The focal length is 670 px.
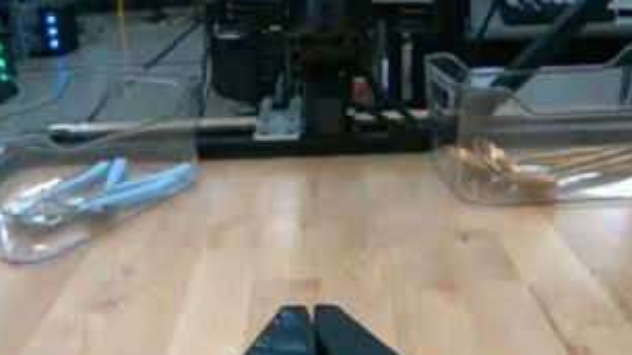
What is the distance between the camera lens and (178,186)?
669 mm

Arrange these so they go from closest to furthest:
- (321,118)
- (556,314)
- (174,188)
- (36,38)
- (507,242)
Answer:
(556,314), (507,242), (174,188), (321,118), (36,38)

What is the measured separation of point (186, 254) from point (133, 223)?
90 mm

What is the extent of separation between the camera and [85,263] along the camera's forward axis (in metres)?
0.519

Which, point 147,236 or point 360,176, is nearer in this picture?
point 147,236

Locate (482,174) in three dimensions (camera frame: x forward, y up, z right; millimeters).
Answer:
(637, 2, 151)

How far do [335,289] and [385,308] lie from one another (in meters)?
0.040

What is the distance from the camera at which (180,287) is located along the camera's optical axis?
0.479m

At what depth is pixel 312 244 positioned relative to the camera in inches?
21.31

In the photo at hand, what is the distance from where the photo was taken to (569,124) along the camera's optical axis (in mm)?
676

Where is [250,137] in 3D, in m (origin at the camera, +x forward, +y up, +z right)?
(0.777, 0.046, -0.077)

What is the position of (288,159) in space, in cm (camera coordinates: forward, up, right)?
(73.7, 1.8, -3.2)

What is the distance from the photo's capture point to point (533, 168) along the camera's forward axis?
0.653 m

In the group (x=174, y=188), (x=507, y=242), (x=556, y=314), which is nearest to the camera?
(x=556, y=314)

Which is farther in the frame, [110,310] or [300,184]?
[300,184]

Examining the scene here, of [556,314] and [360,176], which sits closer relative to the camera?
[556,314]

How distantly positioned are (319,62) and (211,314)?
373 mm

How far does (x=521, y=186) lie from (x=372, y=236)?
16.1cm

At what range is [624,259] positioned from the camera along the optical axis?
507 millimetres

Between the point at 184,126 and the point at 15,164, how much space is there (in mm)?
177

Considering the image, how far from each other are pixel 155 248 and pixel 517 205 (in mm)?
316

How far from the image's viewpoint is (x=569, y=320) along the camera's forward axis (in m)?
0.431

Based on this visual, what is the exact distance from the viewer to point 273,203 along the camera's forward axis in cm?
62.4
